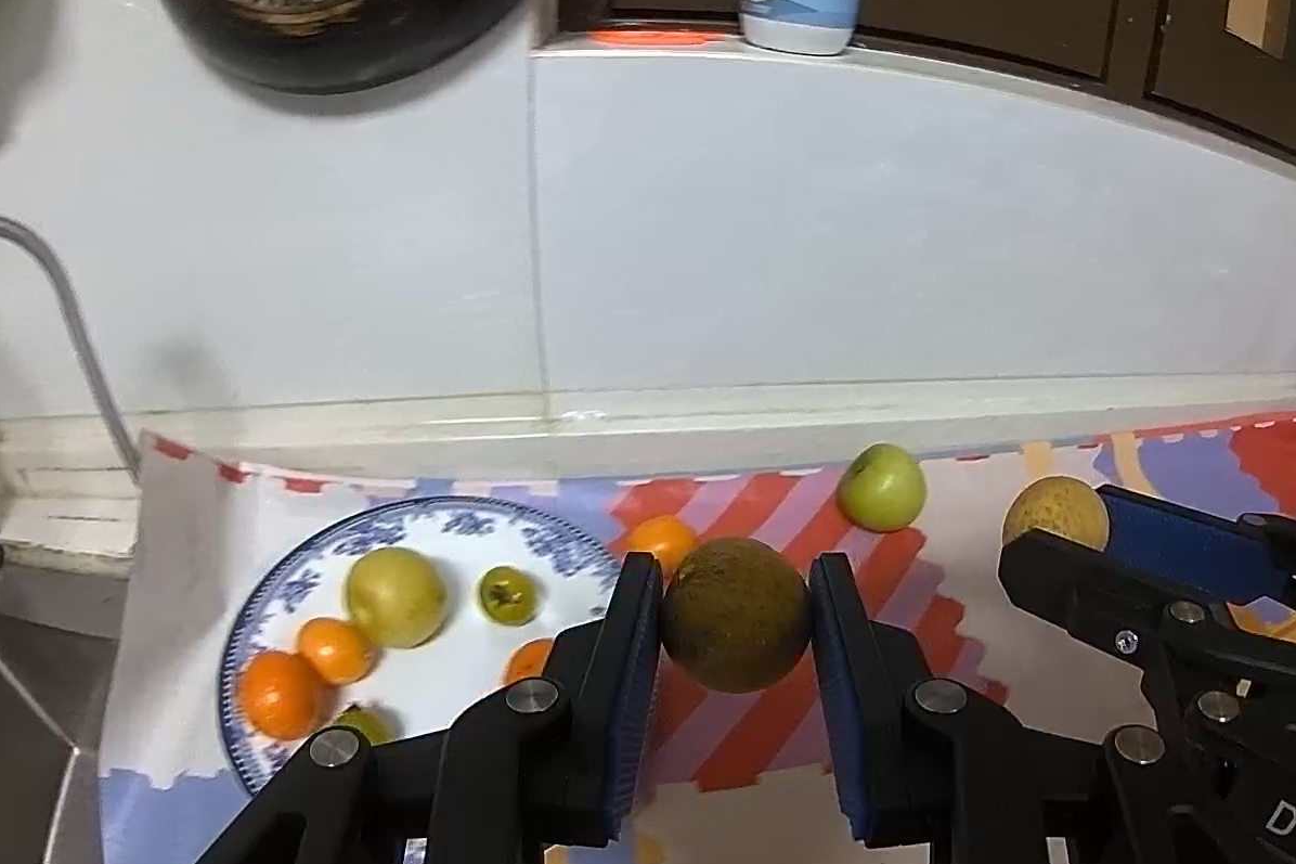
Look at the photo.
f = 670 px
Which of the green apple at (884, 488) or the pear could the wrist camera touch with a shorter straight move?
the pear
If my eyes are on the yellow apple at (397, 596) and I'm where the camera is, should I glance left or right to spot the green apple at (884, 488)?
right
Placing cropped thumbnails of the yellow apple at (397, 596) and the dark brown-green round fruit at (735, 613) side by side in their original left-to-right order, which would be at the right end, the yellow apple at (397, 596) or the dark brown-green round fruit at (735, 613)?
the dark brown-green round fruit
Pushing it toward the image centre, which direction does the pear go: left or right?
left
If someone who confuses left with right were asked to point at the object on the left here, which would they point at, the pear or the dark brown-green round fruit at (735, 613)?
the pear
